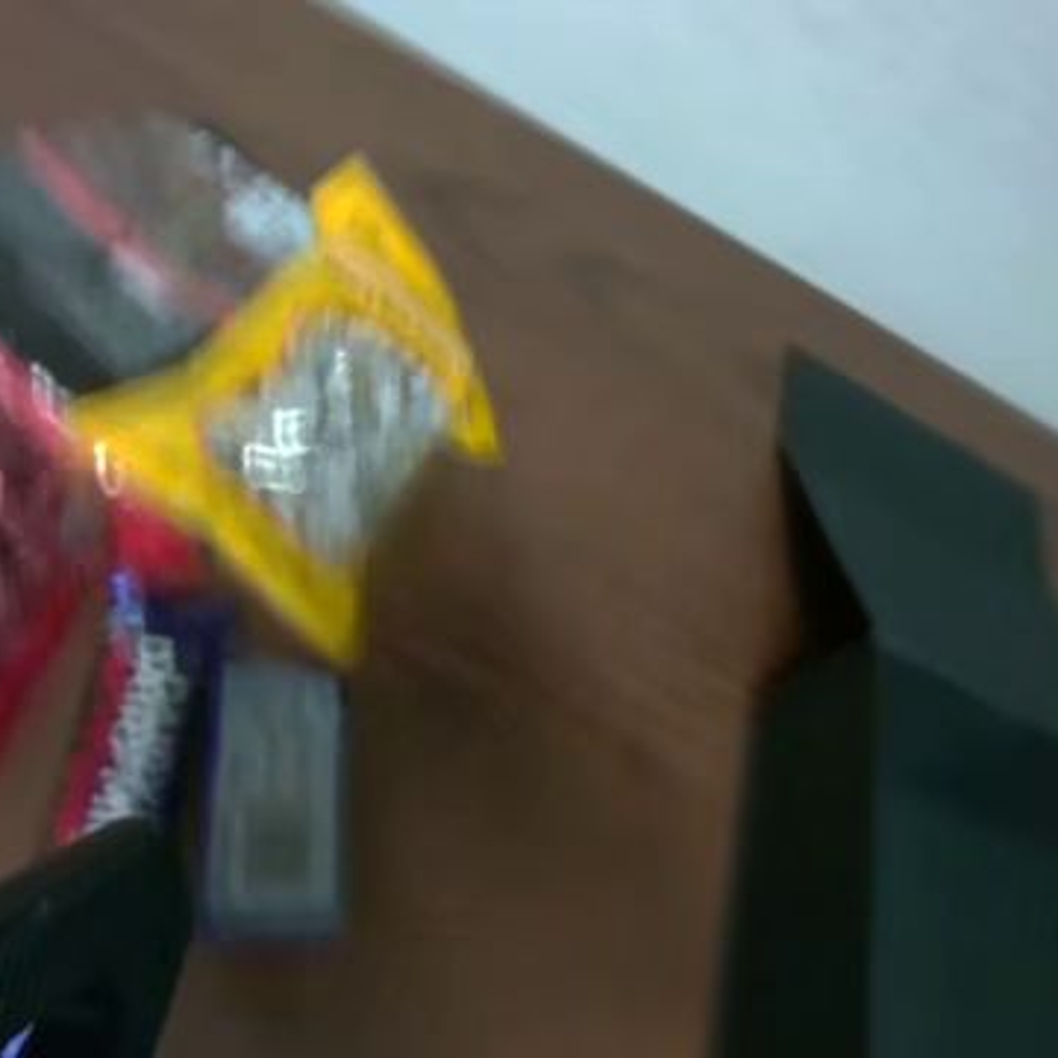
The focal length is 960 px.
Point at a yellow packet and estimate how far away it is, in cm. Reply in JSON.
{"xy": [274, 439], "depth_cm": 31.0}
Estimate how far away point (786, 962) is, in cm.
32.7
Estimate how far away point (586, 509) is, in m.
0.422
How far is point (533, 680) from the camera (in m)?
0.369
